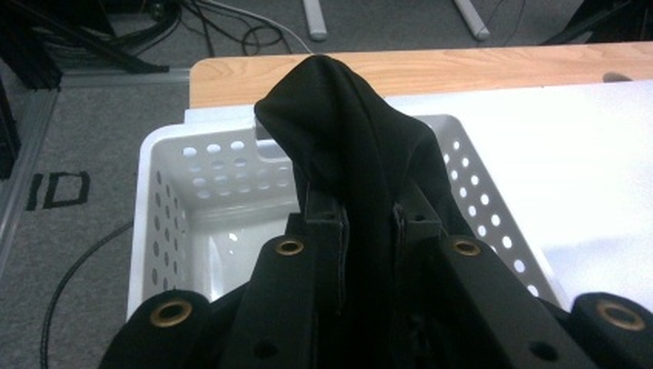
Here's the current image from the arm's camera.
Q: distance between the surface at (285,162) and the cloth near (347,154)?
15.4 centimetres.

Q: distance between the surface at (630,39) and the surface at (298,129)?
172.3 centimetres.

Q: distance between the surface at (39,116) and the surface at (453,283)?
136.5 centimetres.

Q: distance between the surface at (362,20) and the surface at (395,259)?
157.1 centimetres.

Depth of the surface at (298,129) from the viewer?
9.9 centimetres.

What's the distance to the surface at (362,20) from the camera position?
146.2 centimetres.

